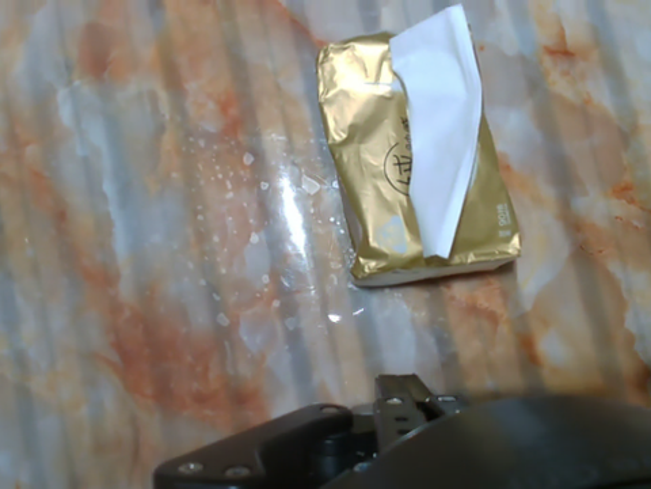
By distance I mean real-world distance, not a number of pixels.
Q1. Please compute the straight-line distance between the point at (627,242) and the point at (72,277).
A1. approx. 34.8 centimeters

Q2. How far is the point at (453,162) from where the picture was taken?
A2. approx. 31.2 centimeters

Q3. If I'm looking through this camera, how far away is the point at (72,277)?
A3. approx. 39.7 centimeters

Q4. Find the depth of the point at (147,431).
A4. approx. 38.6 centimeters

